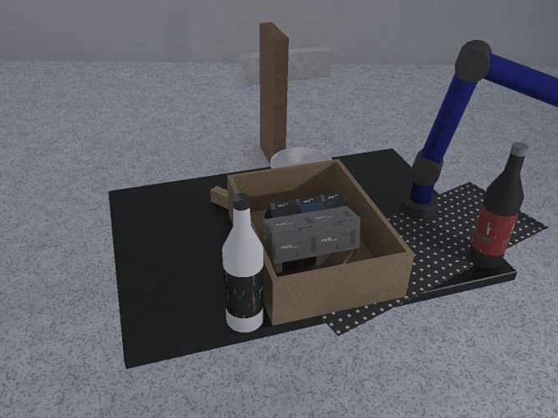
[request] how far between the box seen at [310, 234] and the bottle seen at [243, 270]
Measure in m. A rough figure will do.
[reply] around 0.2 m
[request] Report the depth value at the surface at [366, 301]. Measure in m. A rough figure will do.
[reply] around 1.1 m
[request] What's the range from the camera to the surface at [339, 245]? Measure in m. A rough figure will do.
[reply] around 1.1 m
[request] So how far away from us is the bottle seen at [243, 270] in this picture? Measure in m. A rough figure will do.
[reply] around 1.0 m
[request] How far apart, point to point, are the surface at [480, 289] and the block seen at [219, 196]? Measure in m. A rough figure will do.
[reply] around 1.5 m
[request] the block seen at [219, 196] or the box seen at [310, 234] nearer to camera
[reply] the box
